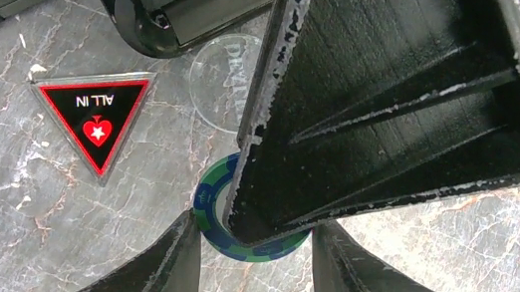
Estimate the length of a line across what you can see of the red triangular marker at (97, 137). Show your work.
Actual size ≈ 5.8 cm
Edge pixels: (93, 77), (101, 183)
Apparent size = √((101 − 93)² + (183 − 77)²) = 106 px
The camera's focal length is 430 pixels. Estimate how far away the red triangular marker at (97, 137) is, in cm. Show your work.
Distance from the camera = focal length × actual size / apparent size = 430 × 5.8 / 106 = 23.5 cm
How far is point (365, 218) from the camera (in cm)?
26.5
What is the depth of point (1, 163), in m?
0.234
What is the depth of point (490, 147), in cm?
9.0
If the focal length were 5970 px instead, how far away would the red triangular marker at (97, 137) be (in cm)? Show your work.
Distance from the camera = focal length × actual size / apparent size = 5970 × 5.8 / 106 = 326.7 cm
